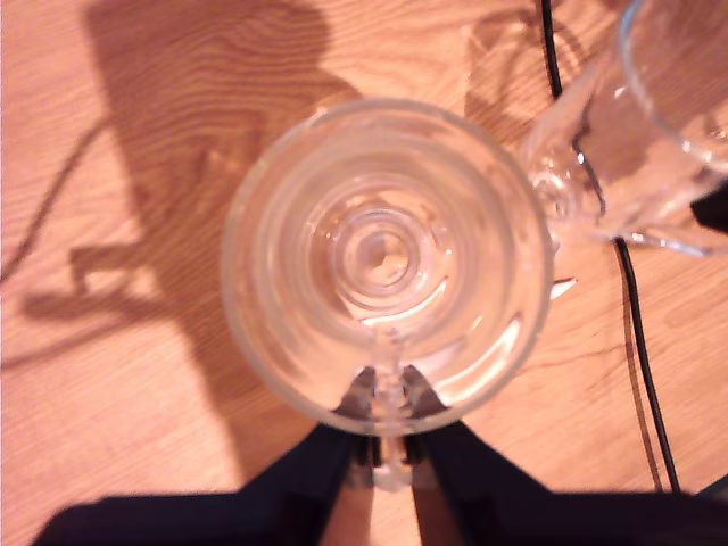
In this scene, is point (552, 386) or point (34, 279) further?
point (552, 386)

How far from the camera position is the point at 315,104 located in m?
0.24

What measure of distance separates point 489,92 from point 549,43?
0.126ft

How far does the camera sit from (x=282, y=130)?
0.24 m

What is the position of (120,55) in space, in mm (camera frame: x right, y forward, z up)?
(-113, 227, 100)

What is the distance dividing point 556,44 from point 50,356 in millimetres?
284

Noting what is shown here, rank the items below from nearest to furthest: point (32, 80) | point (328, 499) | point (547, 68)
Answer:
1. point (328, 499)
2. point (32, 80)
3. point (547, 68)

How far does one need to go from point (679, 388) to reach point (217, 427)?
0.25m

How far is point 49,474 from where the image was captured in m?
0.23

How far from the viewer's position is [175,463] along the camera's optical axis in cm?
24.0

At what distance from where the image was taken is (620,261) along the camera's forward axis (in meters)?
0.28

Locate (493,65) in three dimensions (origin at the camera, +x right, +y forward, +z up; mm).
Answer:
(58, 259, 109)

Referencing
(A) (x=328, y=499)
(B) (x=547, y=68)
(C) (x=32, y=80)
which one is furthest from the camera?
(B) (x=547, y=68)

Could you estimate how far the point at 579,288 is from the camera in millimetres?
275

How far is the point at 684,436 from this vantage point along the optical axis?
0.956ft

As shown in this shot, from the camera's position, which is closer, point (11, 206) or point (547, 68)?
point (11, 206)

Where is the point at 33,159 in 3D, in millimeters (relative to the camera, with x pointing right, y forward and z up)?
(-148, 222, 53)

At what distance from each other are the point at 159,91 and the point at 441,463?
0.700 feet

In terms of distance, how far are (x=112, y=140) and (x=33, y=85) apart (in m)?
0.04

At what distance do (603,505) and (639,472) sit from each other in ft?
0.90

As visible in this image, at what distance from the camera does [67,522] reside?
56 millimetres

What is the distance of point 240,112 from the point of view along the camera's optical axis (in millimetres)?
237

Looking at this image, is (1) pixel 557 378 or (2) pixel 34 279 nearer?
(2) pixel 34 279
